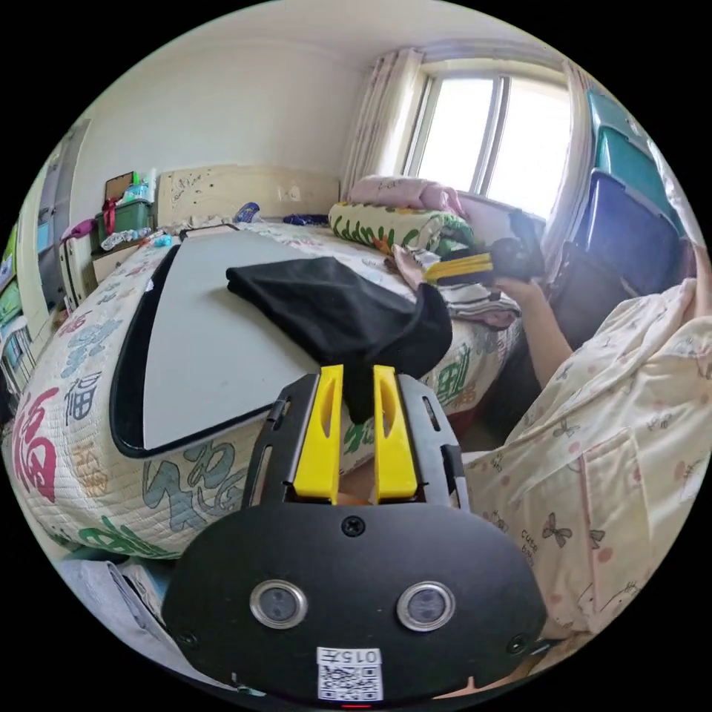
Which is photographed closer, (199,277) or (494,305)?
(199,277)

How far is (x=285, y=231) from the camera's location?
158.2cm

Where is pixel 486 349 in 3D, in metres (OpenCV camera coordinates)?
(0.496, -0.051, 0.713)

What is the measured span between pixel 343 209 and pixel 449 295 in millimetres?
1615

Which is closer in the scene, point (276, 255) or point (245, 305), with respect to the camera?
point (245, 305)

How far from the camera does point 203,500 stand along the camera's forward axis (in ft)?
0.71

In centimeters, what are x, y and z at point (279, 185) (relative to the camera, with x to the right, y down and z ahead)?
(-110.5, -249.9, 218.5)

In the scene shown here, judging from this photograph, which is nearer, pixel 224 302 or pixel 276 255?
pixel 224 302

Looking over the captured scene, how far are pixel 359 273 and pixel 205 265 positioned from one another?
0.62 metres

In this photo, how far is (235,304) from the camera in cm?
41.2

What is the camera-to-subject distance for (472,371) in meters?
0.67

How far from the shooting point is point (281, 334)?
36.0 centimetres

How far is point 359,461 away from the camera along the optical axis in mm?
475

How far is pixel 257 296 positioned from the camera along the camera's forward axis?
39.6 centimetres

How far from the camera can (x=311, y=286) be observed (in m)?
0.43

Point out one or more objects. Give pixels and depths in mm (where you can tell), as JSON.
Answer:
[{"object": "quilted printed bed", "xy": [70, 415]}, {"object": "grey black-edged board", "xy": [200, 348], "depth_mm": 287}, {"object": "black short-sleeve cotton shirt", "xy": [334, 308], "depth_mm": 399}]

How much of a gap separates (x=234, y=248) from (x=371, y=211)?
1137 millimetres

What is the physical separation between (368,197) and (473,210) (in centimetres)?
98.7
